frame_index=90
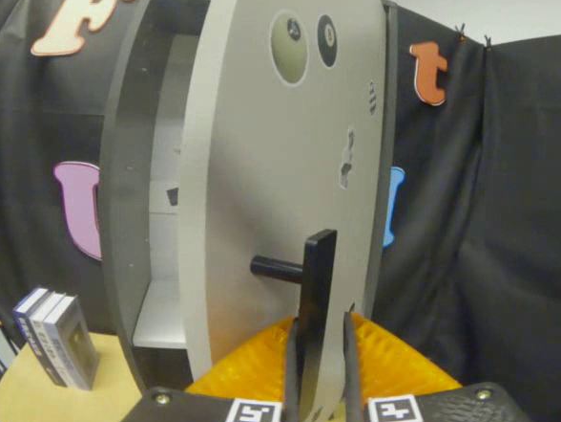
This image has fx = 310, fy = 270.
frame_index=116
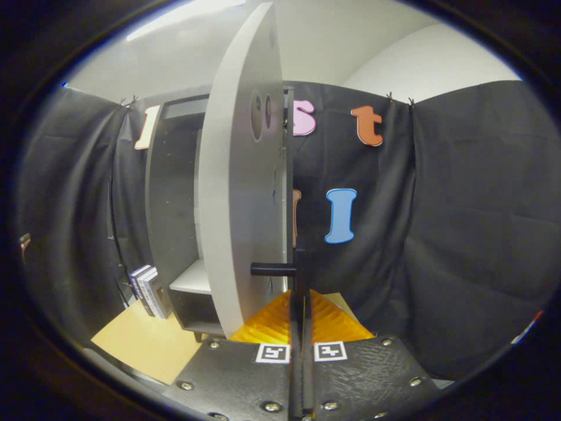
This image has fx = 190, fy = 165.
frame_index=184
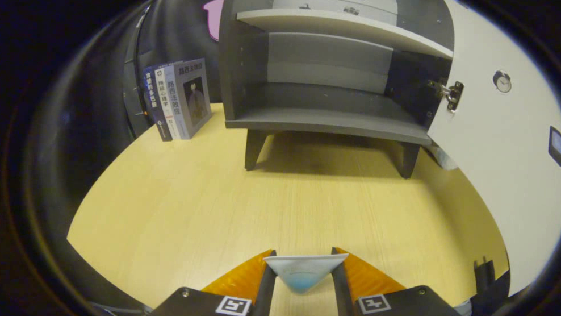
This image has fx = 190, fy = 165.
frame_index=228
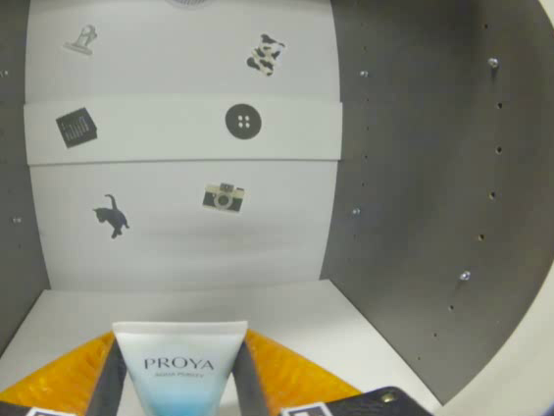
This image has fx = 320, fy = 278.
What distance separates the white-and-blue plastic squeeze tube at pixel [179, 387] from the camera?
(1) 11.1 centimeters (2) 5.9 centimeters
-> (1) 11.1 centimeters
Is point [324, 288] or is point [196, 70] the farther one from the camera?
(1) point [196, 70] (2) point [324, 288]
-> (2) point [324, 288]
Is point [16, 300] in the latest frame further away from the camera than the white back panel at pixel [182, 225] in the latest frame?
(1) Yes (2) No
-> (2) No
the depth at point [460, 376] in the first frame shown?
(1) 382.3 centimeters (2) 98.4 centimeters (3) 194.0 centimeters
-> (2) 98.4 centimeters
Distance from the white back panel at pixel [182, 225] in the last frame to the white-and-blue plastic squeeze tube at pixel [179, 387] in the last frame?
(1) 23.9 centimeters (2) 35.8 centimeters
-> (1) 23.9 centimeters
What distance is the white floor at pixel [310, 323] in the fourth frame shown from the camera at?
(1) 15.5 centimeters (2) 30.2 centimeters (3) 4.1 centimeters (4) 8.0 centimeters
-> (2) 30.2 centimeters
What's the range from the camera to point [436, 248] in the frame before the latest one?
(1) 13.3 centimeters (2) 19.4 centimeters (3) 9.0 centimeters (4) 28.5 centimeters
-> (2) 19.4 centimeters
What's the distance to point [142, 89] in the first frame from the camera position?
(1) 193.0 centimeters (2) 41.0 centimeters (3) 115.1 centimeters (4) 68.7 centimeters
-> (2) 41.0 centimeters
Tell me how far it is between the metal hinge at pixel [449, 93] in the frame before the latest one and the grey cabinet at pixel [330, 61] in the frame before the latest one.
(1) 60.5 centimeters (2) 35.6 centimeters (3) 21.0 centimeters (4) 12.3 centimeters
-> (2) 35.6 centimeters
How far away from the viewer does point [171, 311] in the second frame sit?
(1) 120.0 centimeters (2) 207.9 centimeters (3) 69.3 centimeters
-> (3) 69.3 centimeters
